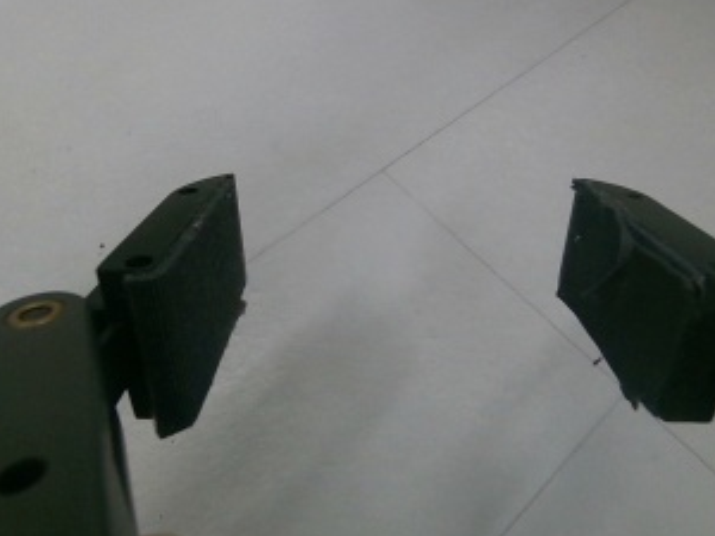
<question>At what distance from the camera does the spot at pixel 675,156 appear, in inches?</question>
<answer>Approximately 6.6 inches.</answer>
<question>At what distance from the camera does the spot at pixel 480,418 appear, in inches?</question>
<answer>Approximately 5.1 inches.</answer>
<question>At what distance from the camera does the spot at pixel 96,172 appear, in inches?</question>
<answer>Approximately 6.3 inches.</answer>
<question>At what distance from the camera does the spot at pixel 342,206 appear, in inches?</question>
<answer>Approximately 6.2 inches.</answer>
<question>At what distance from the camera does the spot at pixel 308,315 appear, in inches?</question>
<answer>Approximately 5.5 inches.</answer>
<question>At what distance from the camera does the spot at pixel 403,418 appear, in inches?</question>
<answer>Approximately 5.0 inches.</answer>
